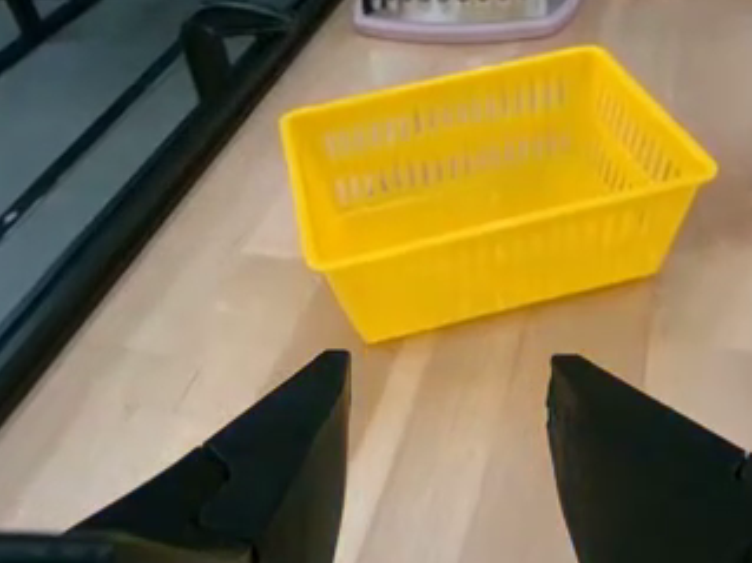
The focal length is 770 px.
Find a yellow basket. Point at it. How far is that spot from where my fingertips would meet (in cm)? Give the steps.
Where the fingertips would meet: at (445, 385), depth ≈ 11.0 cm
Yellow basket: at (493, 187), depth ≈ 37.4 cm
Forward = object depth − fingertip depth = 37.4 − 11.0 = 26.4 cm
Right of the fingertips ≈ 4.8 cm
Down from the fingertips ≈ -5.1 cm
Total distance = √(forward² + right² + down²) = √(26.4² + 4.8² + (-5.1)²) = 27.3 cm
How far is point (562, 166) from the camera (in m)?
0.374
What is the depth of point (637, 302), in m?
0.308
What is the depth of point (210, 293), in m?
0.350
